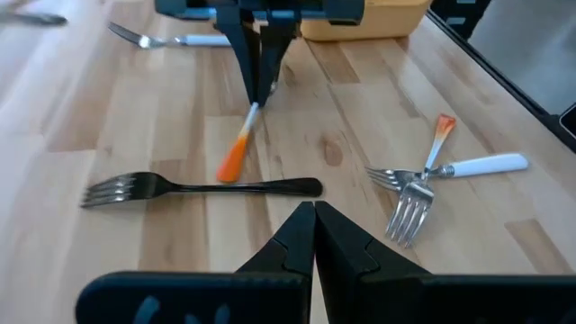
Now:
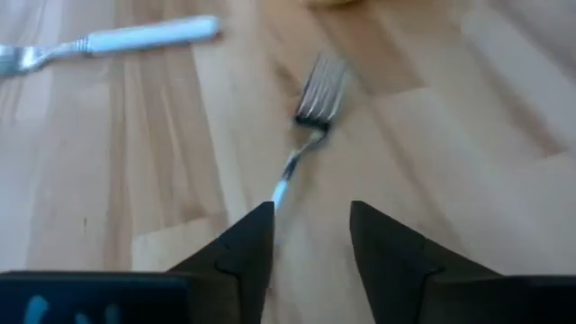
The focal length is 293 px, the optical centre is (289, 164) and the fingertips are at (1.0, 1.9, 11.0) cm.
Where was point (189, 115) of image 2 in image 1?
[235, 76]
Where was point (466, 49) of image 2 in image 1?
[386, 71]
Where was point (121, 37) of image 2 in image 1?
[203, 38]
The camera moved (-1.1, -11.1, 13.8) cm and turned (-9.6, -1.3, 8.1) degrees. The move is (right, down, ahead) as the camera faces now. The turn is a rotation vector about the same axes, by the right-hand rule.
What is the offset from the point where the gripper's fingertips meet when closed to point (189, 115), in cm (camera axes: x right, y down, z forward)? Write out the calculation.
Match in image 1: (235, 76)
Lens distortion: small
Without the rotation = (235, 76) rotated by (9.6, 1.3, -8.1) degrees = (222, 29)
Parallax in y = 29 - 115 = -86 px
Pixels from centre = 29 - 164 = -135 px
Depth = (focal length × move down - pixels from centre × move ahead) / parallax = (293 × (-11.1) - (-135) × 13.8) / (-86) = (-3252.3 - (-1863)) / (-86) = -1389.3 / (-86) = 16.2 cm
Right of the camera = (x - centre x) × depth / focal length = (189 - 289) × 16.2 / 293 = -5.5 cm
Down from the camera = (y - centre y) × depth / focal length = (115 - 164) × 16.2 / 293 = -2.7 cm
Offset = (right, down, depth) - fingertips = (-5.5, -2.7, 16.2) - (1.0, 1.9, 11.0) = (-6.5, -4.6, 5.2) cm
Between the fingers? no
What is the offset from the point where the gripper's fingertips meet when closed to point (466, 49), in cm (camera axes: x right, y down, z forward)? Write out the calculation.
Match in image 1: (386, 71)
Lens distortion: small
Without the rotation = (386, 71) rotated by (9.6, 1.3, -8.1) degrees = (382, -2)
Parallax in x = 382 - 466 = -84 px
Pixels from centre = 382 - 289 = 93 px
Depth = (focal length × move right - pixels from centre × move ahead) / parallax = (293 × (-1.1) - 93 × 13.8) / (-84) = (-322.3 - 1283.4) / (-84) = -1605.7 / (-84) = 19.1 cm
Right of the camera ≈ 11.7 cm
Down from the camera ≈ -7.6 cm
Offset = (right, down, depth) - fingertips = (11.7, -7.6, 19.1) - (1.0, 1.9, 11.0) = (10.7, -9.5, 8.1) cm
Between the fingers? no
